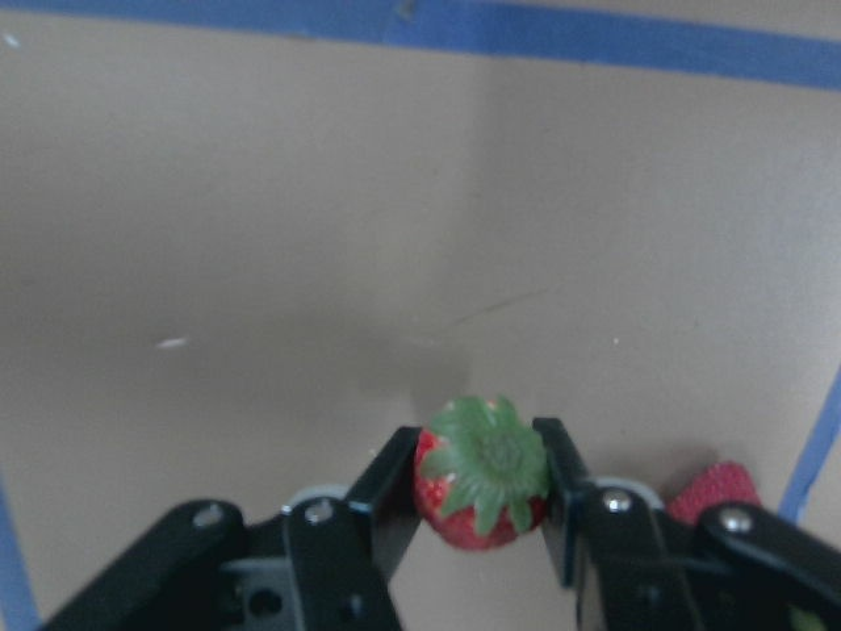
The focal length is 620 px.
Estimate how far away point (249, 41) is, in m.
0.14
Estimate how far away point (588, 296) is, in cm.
17.4
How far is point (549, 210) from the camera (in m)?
0.16
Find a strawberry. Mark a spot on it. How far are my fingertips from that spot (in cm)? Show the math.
Where the fingertips would meet: at (475, 462), depth: about 15.9 cm
Strawberry: at (480, 463), depth: about 12.9 cm
Ahead = object depth - fingertip depth = 12.9 - 15.9 = -3.0 cm
Right of the fingertips: about -0.1 cm
Down from the fingertips: about -0.7 cm
Straight-line distance = sqrt(ahead^2 + right^2 + down^2) = sqrt((-3.0)^2 + (-0.1)^2 + (-0.7)^2) = 3.1 cm
